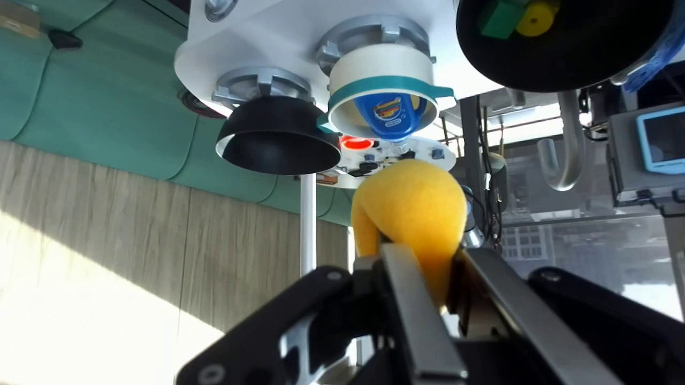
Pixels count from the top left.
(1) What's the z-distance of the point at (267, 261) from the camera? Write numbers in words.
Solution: Ten feet
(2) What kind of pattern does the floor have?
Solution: a wood-grain pattern
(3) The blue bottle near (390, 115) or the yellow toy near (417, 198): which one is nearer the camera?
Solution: The yellow toy
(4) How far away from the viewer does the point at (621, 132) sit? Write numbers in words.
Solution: Five feet
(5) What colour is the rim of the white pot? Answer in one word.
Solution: Teal
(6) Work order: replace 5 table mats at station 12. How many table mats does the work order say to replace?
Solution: The work order says to replace 5 table mats.
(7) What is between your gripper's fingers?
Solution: a smooth, curved yellow object
